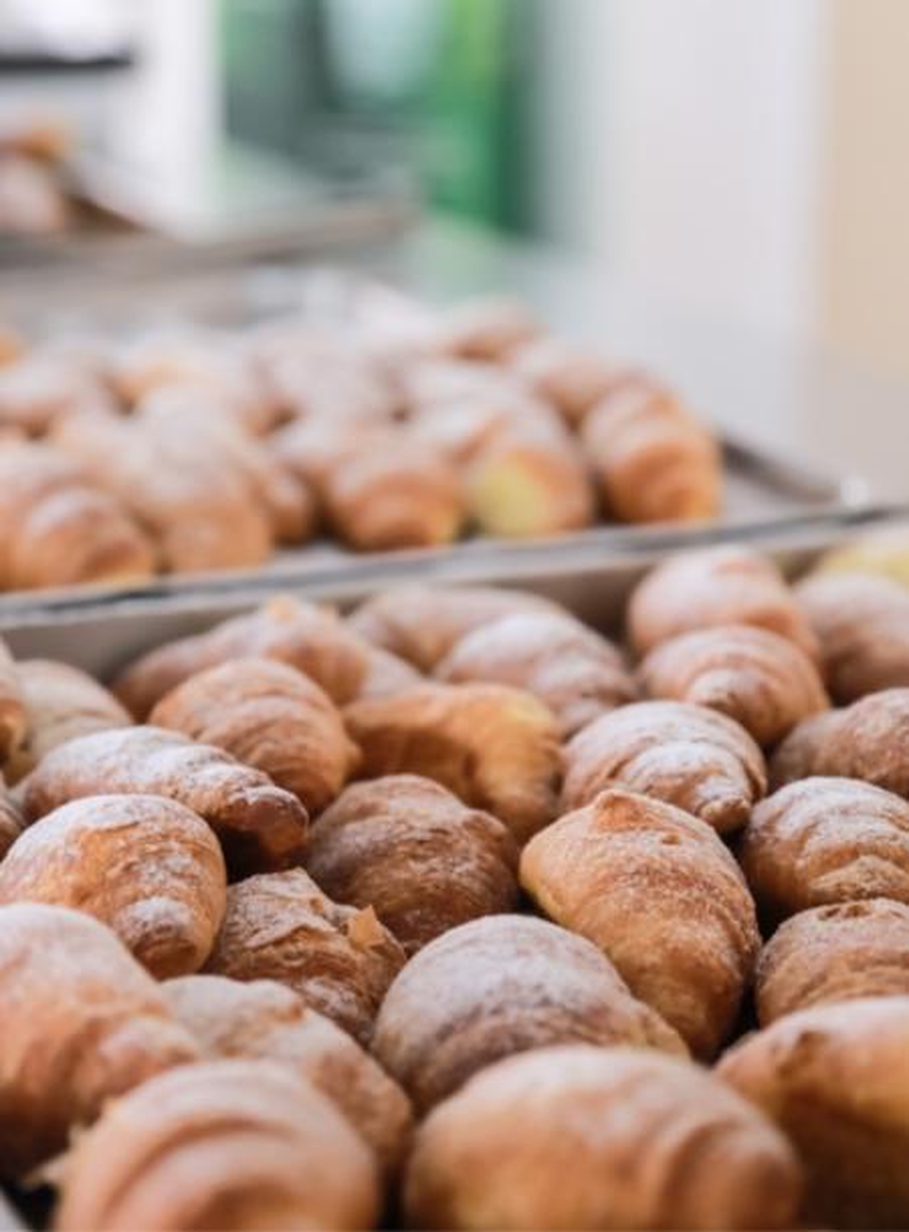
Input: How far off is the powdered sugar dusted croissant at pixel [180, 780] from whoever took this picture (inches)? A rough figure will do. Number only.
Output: 47
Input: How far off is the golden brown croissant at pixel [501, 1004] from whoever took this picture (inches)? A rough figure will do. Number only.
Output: 40
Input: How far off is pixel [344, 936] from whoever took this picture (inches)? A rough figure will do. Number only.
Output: 44
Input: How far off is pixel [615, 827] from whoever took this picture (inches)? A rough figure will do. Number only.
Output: 46
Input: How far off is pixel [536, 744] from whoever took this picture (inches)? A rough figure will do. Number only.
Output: 52
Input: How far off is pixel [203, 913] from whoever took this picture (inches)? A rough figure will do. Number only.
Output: 43
